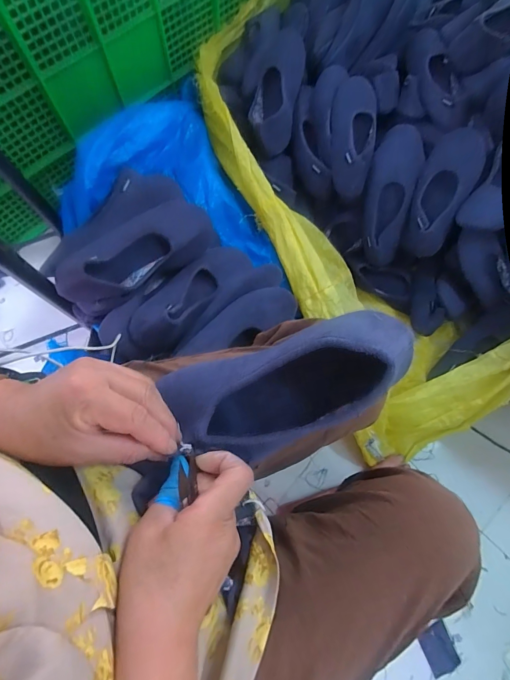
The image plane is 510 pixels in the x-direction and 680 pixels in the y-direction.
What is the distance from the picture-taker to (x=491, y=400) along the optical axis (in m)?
0.692

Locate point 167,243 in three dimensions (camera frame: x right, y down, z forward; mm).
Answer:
(-140, -155, 561)

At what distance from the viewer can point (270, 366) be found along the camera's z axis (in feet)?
0.897

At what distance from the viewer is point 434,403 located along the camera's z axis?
719 mm

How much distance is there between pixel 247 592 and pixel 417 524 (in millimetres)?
157

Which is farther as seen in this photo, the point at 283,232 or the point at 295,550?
the point at 283,232

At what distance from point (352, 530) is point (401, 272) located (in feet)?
2.206

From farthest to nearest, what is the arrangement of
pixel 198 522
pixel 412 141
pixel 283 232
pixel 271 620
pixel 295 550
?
pixel 412 141 → pixel 283 232 → pixel 295 550 → pixel 271 620 → pixel 198 522

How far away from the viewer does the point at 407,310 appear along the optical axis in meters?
0.845

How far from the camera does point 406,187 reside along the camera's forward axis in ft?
2.498

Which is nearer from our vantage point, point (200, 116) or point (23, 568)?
point (23, 568)

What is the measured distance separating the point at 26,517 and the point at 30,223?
35.65 inches

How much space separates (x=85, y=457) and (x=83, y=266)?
13.48 inches

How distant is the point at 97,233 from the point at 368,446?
24.92 inches

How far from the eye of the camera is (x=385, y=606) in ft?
0.928

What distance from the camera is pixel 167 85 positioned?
34.88 inches

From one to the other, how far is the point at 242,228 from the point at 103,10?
0.479m

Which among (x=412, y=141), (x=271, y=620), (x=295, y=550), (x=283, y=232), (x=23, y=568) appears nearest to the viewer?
(x=23, y=568)

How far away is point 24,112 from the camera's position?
70.1 centimetres

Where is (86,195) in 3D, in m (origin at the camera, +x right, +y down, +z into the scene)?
(-0.319, -0.274, 0.666)

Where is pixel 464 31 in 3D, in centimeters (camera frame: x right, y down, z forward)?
(42.7, -62.7, 71.3)

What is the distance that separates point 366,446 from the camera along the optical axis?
0.704 meters
